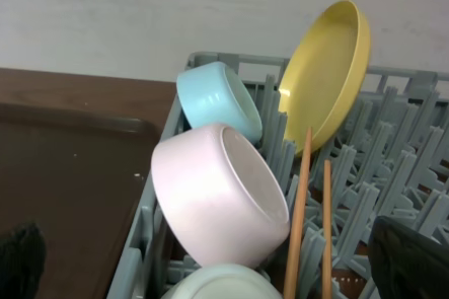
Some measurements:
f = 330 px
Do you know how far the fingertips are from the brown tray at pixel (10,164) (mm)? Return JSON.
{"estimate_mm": 360}
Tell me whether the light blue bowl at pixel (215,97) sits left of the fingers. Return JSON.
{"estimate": false}
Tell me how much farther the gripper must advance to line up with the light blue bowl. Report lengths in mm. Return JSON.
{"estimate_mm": 232}
